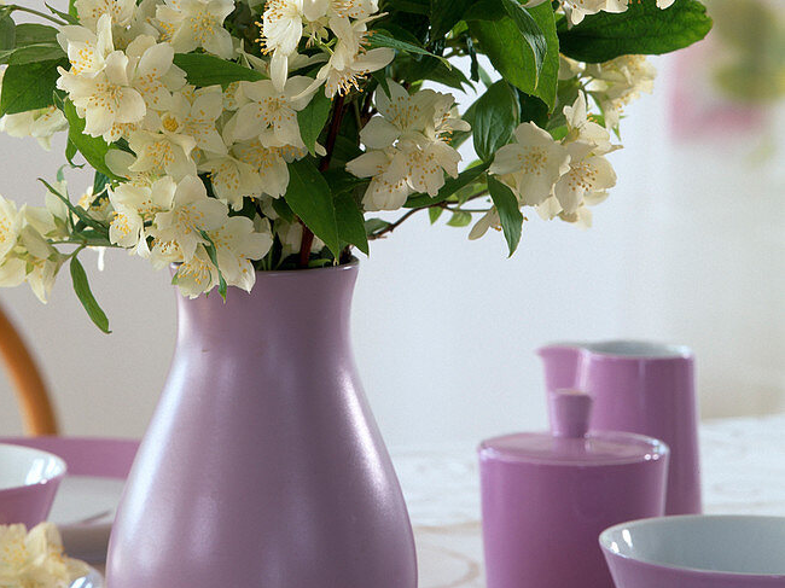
I'm curious how long the sugar bowl lid is. Roughly is fine. 9 cm
Compute the real length of the lilac creamer pitcher. Roughly is fine. 11 cm
Distance of the lilac creamer pitcher from the lens? Roughly is fine. 126 cm
